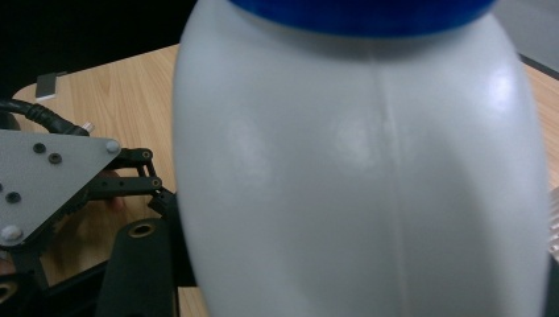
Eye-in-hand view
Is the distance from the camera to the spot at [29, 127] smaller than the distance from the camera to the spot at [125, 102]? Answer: yes
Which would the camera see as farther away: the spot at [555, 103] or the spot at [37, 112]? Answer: That would be the spot at [555, 103].
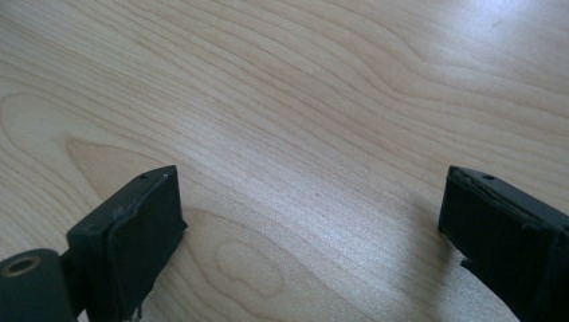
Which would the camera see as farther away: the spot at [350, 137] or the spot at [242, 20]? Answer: That would be the spot at [242, 20].
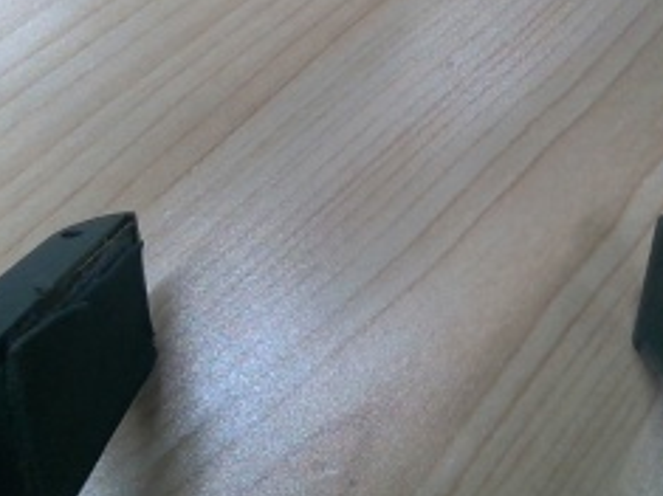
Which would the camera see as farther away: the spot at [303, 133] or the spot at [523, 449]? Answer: That would be the spot at [303, 133].
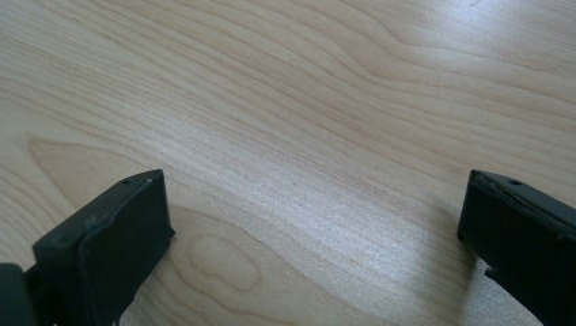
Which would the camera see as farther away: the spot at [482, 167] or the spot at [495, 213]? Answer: That would be the spot at [482, 167].
